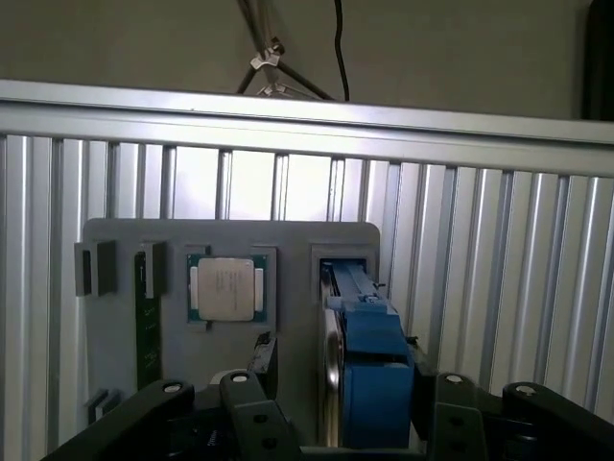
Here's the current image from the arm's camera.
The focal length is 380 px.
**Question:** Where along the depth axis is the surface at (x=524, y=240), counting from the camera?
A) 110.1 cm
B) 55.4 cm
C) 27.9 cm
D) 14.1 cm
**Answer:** C

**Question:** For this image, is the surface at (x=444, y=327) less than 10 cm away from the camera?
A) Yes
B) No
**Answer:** B

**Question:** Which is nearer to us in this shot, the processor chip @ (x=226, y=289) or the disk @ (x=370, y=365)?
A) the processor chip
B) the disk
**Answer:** B

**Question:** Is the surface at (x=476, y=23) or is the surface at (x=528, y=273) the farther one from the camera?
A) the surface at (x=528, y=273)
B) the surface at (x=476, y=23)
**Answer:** B

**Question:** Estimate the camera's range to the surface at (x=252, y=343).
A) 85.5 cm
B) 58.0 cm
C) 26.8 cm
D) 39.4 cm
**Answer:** C

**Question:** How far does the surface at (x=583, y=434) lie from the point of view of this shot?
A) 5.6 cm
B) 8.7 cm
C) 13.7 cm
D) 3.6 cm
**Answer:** B

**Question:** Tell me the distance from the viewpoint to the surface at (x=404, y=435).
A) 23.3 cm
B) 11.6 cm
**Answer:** B

